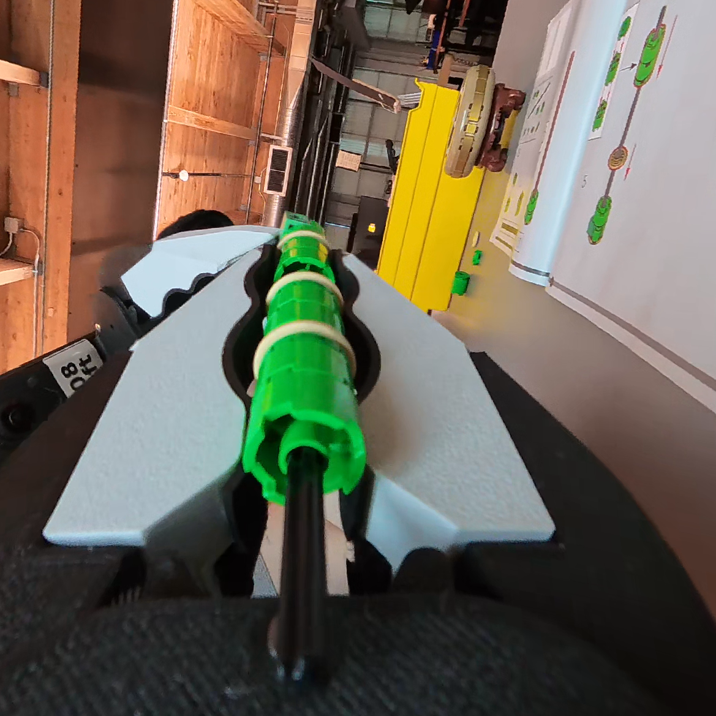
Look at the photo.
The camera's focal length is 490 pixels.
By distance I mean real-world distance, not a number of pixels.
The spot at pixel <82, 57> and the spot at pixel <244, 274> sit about 3.60 m from each other.
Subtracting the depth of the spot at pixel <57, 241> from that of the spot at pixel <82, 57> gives -0.43 m.
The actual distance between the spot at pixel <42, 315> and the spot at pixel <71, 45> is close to 1.83 m.
